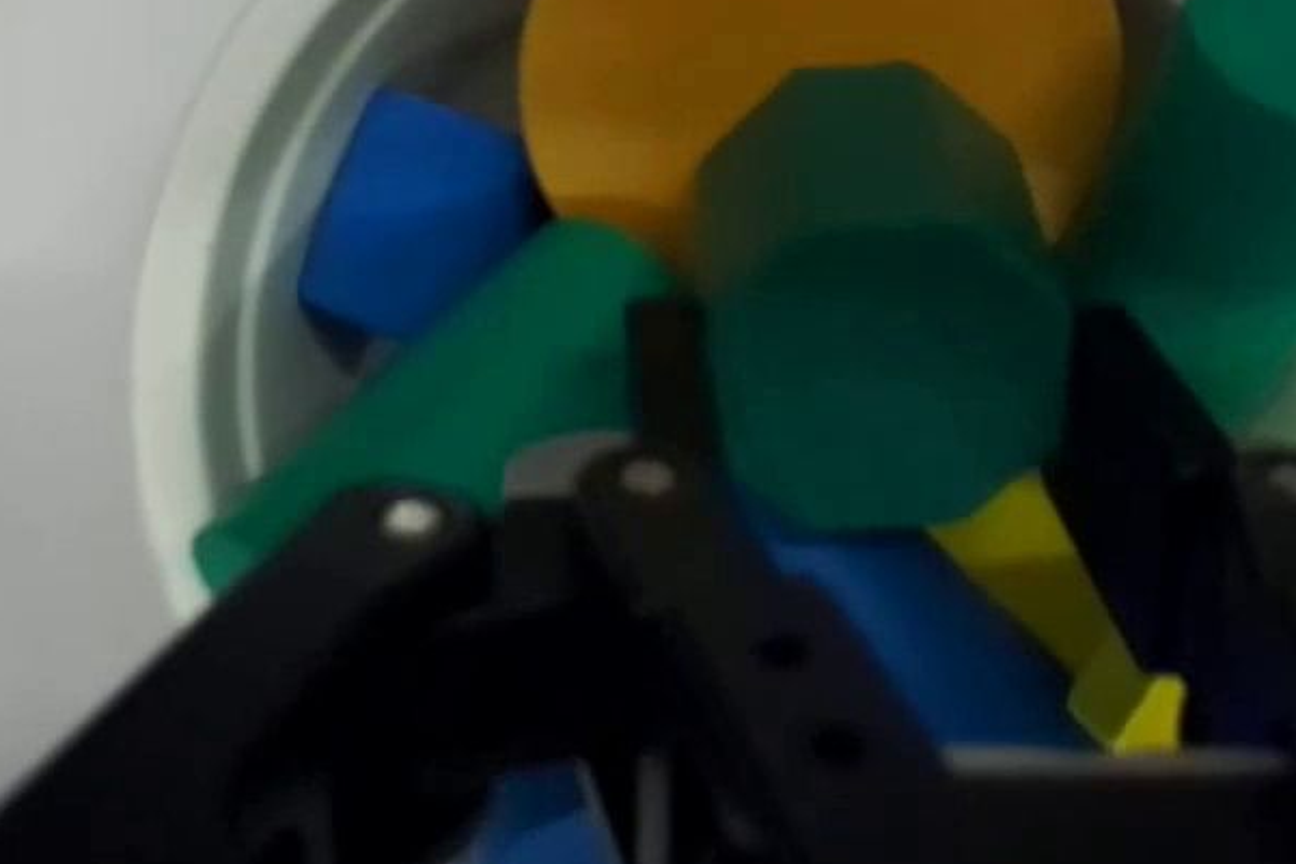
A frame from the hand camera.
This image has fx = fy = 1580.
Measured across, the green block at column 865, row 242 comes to 3cm.
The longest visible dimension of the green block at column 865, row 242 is 5cm.
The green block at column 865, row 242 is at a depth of 15cm.
